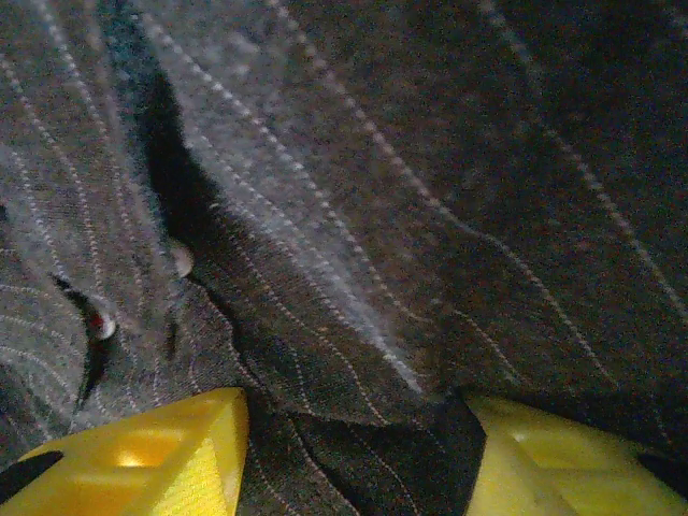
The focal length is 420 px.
**Question:** How much lateral travel brings the tool tip in line with the cloth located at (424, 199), in meters?
**Answer:** Right 0.010 m.

**Question:** In the wrist-mounted camera's picture, how far above or below the tool's aim does the cloth appear, in meters?
**Answer:** Up 0.053 m.

